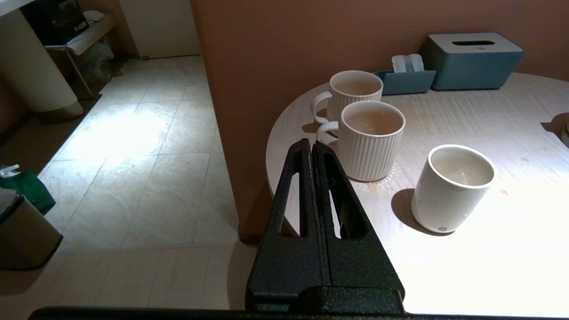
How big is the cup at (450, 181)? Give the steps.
True span ≈ 11.8 cm
Endpoints: (419, 224), (474, 150)
Apparent span = √((474 - 419)² + (224 - 150)²) = 92 px
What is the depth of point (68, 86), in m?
1.829
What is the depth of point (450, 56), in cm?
61.2
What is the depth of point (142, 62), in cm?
248.9
